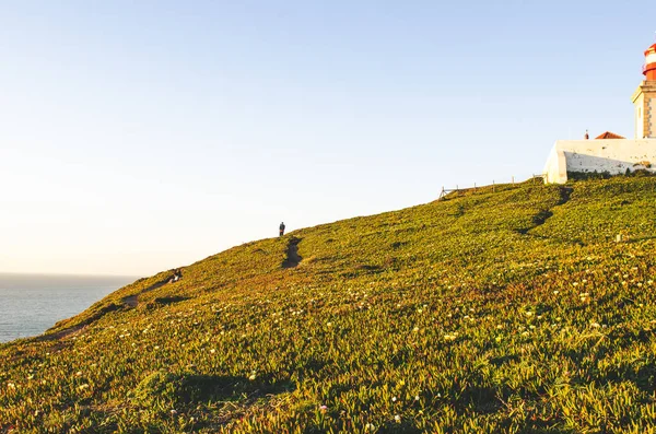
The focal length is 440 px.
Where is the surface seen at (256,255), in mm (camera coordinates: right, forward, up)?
(-8168, 50125, -4365)

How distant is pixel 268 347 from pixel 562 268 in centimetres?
1148

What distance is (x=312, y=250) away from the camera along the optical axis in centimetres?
4562

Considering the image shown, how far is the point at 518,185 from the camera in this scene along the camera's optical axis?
238 feet

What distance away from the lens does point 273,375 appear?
8.72 m

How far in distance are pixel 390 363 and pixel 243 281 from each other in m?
26.0

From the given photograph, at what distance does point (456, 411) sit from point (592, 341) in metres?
3.48

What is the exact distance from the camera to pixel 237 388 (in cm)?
828

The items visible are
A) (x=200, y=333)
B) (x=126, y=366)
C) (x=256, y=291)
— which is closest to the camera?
(x=126, y=366)

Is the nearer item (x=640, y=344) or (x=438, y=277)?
(x=640, y=344)

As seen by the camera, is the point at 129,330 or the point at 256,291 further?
the point at 256,291

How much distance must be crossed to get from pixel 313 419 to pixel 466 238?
29.1 metres

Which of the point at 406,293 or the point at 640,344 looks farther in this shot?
the point at 406,293

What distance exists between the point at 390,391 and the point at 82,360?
33.4ft

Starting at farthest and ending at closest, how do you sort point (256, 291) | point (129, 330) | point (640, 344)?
point (256, 291), point (129, 330), point (640, 344)

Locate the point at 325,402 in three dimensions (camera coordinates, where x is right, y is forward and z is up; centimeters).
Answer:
(-4, 685, -290)

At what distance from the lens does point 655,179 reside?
1986 inches

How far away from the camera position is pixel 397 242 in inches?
1503

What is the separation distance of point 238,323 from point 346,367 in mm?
7234

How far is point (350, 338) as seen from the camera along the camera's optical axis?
10.6m

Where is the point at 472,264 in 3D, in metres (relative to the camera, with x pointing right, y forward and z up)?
(7.59, 23.03, -2.46)

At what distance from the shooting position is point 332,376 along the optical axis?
8078 mm

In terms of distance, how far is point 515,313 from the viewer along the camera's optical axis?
11.0 meters
